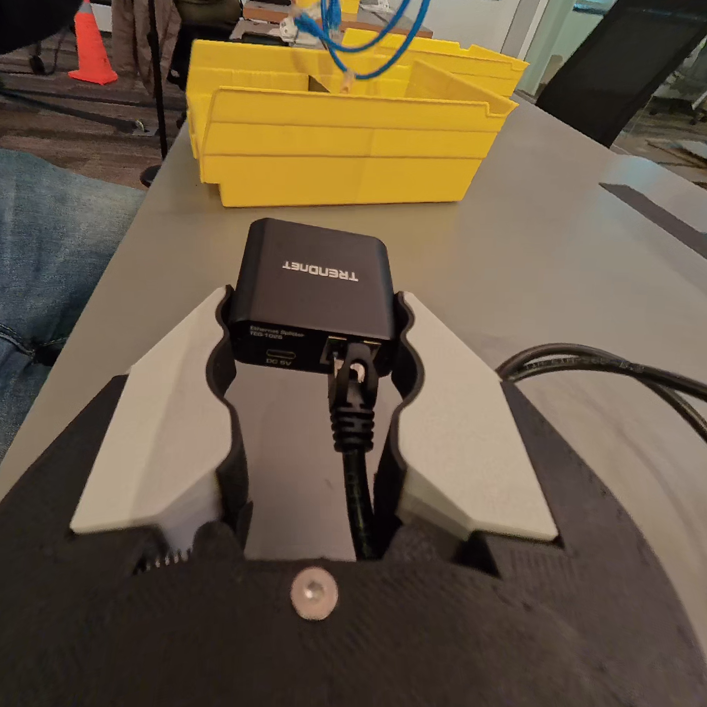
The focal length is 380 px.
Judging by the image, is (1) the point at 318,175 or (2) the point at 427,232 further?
(2) the point at 427,232

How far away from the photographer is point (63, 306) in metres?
0.292

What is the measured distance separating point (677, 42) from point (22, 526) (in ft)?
4.529

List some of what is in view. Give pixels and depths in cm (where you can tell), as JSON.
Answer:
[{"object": "black cord", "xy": [352, 406]}, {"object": "yellow bin", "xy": [340, 153], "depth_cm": 33.4}, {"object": "grey table", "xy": [548, 267], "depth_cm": 37.4}]

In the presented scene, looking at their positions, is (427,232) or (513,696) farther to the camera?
(427,232)

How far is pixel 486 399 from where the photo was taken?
0.090m

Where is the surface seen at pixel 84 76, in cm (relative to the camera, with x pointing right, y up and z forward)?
(-197.3, 203.7, 247.6)

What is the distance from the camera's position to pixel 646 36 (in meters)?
1.002

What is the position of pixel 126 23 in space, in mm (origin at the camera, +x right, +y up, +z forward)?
(-1069, 1554, 1595)

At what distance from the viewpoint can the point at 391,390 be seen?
23.6cm

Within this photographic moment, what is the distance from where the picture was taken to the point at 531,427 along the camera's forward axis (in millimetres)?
85

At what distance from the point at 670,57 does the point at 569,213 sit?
0.823 metres

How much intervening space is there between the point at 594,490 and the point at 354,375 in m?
0.059

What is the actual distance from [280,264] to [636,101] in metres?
1.235

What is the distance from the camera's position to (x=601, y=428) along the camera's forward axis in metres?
0.248

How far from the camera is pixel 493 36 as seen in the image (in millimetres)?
4362

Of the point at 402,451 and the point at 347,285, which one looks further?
the point at 347,285

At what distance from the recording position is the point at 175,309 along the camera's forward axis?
24.6 centimetres
